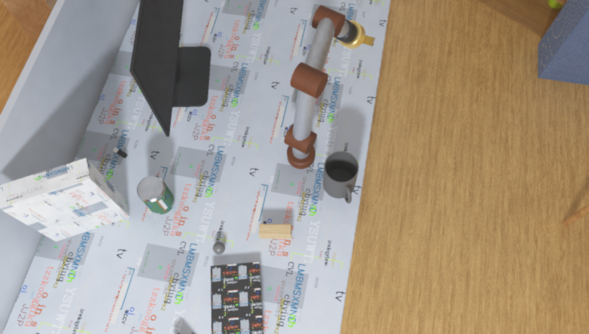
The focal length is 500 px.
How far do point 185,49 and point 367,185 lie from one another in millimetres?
1005

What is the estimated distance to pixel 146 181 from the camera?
1.291m

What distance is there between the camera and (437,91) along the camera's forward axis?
2.366 meters

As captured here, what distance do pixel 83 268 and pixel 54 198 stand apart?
0.854 feet

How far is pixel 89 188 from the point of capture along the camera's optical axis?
1.157 metres

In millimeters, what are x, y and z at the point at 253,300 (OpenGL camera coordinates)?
(-102, -335, -1245)

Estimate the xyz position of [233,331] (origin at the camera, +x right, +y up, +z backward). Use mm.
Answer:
(-151, -403, -1217)

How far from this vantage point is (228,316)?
1232 millimetres

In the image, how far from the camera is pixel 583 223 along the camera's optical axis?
2.086m

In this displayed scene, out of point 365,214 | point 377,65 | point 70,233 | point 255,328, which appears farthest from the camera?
point 365,214

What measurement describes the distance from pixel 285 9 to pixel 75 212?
91.8cm

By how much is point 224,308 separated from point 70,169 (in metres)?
0.495

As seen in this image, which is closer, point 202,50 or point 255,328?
point 255,328

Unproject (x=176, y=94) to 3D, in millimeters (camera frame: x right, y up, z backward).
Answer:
(-359, 219, -1515)

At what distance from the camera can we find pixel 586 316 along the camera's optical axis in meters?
1.935

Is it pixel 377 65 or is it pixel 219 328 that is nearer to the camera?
pixel 219 328

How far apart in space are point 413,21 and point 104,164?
1.762m

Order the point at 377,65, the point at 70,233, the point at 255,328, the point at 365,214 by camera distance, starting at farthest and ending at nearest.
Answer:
the point at 365,214 > the point at 377,65 > the point at 70,233 > the point at 255,328

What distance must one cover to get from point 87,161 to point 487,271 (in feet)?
5.220

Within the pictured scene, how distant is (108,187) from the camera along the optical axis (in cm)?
125.3

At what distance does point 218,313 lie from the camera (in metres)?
1.235

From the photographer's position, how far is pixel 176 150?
1.449 metres

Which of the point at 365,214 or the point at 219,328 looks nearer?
the point at 219,328
